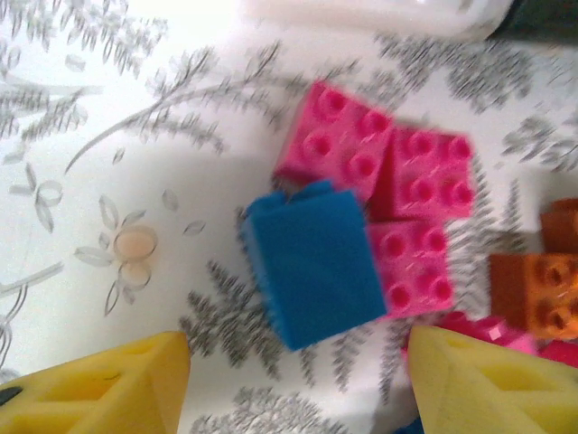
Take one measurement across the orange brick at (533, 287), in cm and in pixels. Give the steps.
Real size ≈ 2.9 cm
Edge pixels: (533, 254), (533, 334)
Size in pixels = 334 − 254 = 80 px
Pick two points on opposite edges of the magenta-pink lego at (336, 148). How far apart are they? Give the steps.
Real size ≈ 2.9 cm
Edge pixels: (324, 178), (357, 99)
Size in pixels = √((357 − 324)² + (178 − 99)²) = 86 px
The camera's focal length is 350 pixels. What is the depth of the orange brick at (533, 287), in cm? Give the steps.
Depth = focal length × real size ÷ size in pixels = 350 × 2.9 ÷ 80 = 12.7 cm
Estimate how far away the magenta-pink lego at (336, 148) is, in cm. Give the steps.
Depth = focal length × real size ÷ size in pixels = 350 × 2.9 ÷ 86 = 11.8 cm
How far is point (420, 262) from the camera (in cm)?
11.9
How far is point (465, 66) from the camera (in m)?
0.16
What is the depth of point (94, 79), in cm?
11.7
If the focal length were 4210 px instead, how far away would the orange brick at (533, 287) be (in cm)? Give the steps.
Depth = focal length × real size ÷ size in pixels = 4210 × 2.9 ÷ 80 = 152.6 cm
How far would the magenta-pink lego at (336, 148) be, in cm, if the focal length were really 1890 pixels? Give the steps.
Depth = focal length × real size ÷ size in pixels = 1890 × 2.9 ÷ 86 = 63.7 cm
